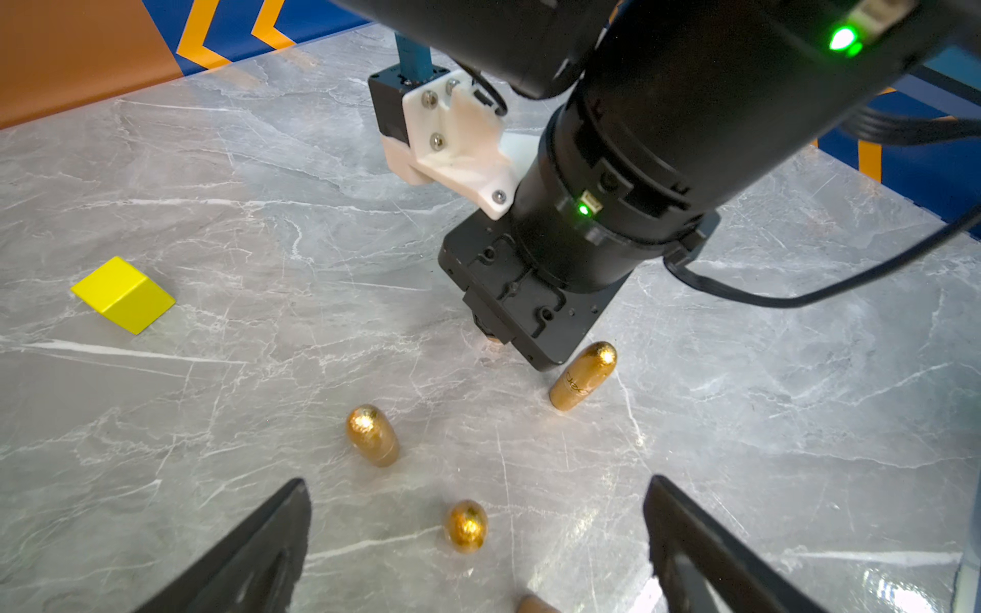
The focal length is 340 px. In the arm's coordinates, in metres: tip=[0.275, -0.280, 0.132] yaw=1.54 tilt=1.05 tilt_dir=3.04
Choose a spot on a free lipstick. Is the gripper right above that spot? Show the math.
Free lipstick: pixel (466, 525)
Where the gripper would land: (466, 507)
Gap right in the picture ≈ 0.000 m
Gap up in the picture ≈ -0.005 m
Picture right, in the arm's axes = (cos(yaw), sin(yaw)) = (cos(1.54), sin(1.54)) = (0.031, 1.000)
Picture up, in the arm's axes = (-sin(yaw), cos(yaw)) = (-1.000, 0.031)
Move = gap right × picture right + gap up × picture up = 0.000 × (0.031, 1.000) + (-0.005) × (-1.000, 0.031) = (0.005, 0.000) m
Goal = tip + move = (0.275, -0.280) + (0.005, 0.000) = (0.280, -0.280) m
Distance to move = √(0.005² + 0.000²) = 0.005 m
Lined up (within 0.02 m)? 0.005 < 0.02, so yes
